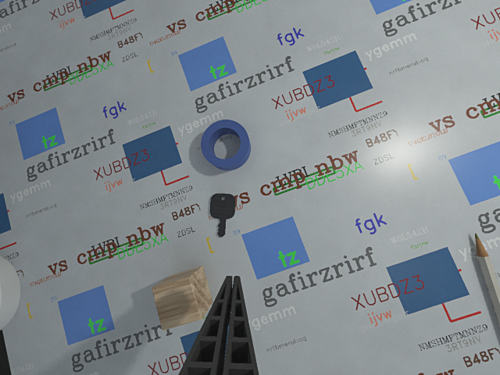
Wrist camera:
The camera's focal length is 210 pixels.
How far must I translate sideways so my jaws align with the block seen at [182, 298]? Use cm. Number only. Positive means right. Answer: -4.9
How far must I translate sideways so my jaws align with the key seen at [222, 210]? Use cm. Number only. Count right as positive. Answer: -2.0
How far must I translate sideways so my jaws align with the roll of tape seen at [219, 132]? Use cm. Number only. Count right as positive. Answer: -2.4
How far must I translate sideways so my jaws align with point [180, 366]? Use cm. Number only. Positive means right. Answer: -6.1
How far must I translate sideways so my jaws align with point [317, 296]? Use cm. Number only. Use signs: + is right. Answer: 7.6
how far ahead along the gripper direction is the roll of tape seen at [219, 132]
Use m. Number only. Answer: 0.125
